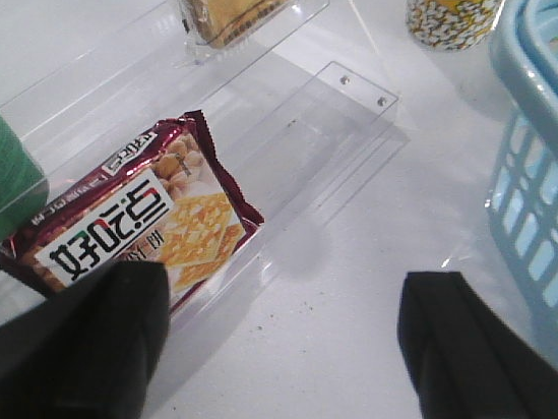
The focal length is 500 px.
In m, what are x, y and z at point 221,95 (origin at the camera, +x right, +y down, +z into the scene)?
(-0.059, -0.116, 0.503)

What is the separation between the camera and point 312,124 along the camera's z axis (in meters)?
0.473

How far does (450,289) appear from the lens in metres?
0.103

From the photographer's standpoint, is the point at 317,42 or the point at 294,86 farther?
the point at 317,42

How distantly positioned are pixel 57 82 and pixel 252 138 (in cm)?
22.4

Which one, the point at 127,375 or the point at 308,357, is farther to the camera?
the point at 308,357

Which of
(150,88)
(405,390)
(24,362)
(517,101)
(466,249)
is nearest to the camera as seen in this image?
(24,362)

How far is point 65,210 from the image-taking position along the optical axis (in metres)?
0.293

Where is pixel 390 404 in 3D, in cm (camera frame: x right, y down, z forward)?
(7.5, 13.0, 34.1)

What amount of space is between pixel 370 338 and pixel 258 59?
12.23 inches

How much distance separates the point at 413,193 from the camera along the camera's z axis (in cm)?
42.3

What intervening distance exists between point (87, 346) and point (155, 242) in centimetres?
24.5

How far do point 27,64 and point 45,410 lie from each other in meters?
0.565

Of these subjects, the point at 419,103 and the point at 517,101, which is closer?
the point at 517,101

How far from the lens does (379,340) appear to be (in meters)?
0.363

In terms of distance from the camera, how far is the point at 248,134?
1.551ft

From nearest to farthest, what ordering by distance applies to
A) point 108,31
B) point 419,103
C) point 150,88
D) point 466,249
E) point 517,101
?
point 517,101, point 466,249, point 419,103, point 150,88, point 108,31

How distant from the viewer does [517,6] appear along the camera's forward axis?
26.3cm

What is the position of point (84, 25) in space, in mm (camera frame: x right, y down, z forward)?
(-226, -214, 580)

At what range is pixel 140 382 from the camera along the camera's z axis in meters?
0.094

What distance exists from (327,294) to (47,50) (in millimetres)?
424

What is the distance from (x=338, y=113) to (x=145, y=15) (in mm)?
265

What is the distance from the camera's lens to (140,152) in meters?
0.313
